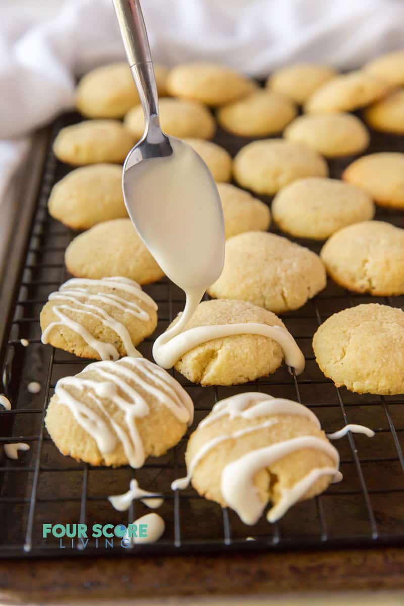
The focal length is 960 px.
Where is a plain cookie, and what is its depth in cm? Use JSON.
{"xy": [268, 272], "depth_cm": 45.6}
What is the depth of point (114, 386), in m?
0.385
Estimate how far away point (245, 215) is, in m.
0.503
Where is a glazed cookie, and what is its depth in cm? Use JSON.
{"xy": [259, 456], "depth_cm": 35.8}
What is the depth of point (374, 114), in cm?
61.3
